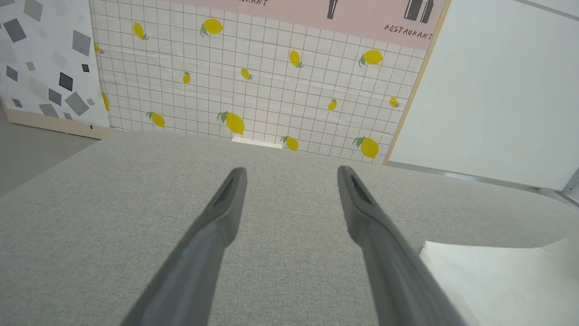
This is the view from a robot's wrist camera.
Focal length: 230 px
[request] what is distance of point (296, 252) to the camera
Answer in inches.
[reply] Approximately 10.5 inches.
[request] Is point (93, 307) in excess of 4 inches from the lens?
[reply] Yes.
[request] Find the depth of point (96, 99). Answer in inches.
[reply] Approximately 38.6 inches.
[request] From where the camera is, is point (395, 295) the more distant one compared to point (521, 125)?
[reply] No.
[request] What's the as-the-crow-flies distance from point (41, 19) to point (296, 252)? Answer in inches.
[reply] Approximately 50.9 inches.
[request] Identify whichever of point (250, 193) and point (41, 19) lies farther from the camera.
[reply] Point (41, 19).
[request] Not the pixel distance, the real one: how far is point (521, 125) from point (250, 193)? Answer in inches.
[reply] Approximately 56.7 inches.
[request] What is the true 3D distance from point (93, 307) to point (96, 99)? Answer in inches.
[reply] Approximately 44.5 inches.
